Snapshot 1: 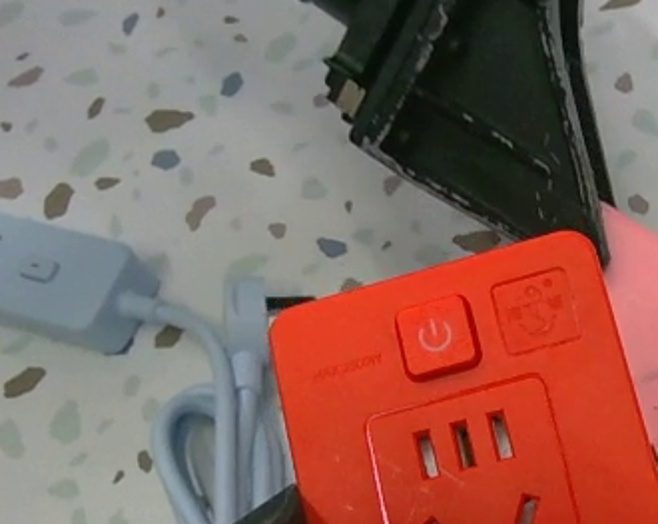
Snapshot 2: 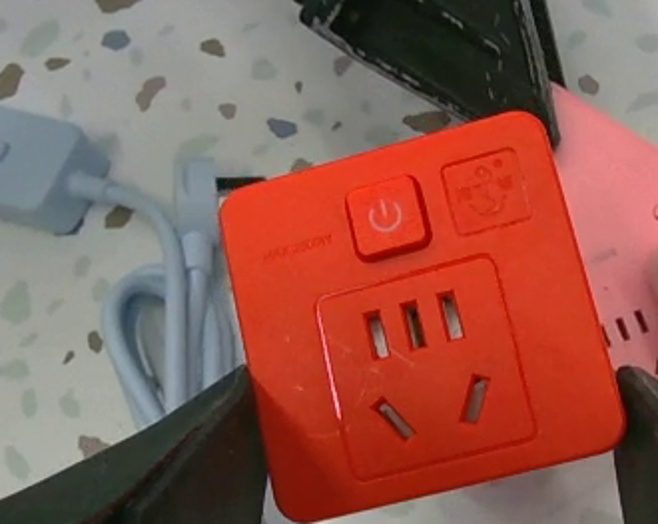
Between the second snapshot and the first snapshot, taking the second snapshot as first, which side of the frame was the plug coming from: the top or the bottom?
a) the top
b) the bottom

a

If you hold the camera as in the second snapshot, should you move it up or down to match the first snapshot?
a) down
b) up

b

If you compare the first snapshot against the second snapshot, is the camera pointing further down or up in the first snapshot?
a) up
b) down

a

